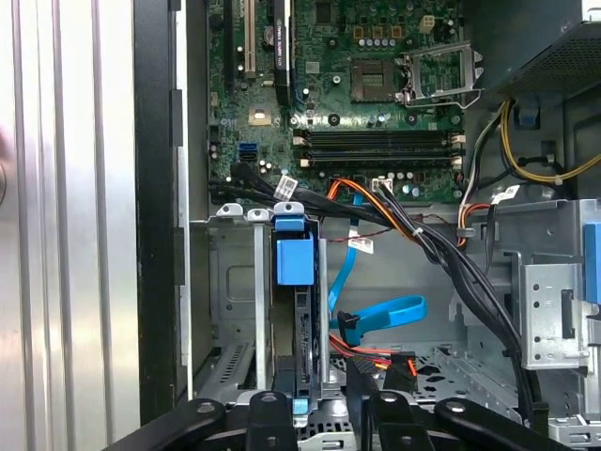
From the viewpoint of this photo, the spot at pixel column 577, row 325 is 21.3 centimeters away.
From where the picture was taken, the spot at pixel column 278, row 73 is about 29.0 centimeters away.
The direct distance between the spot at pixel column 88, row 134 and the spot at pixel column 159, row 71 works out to 22.3 centimeters.
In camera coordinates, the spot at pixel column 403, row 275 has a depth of 37.6 centimeters.
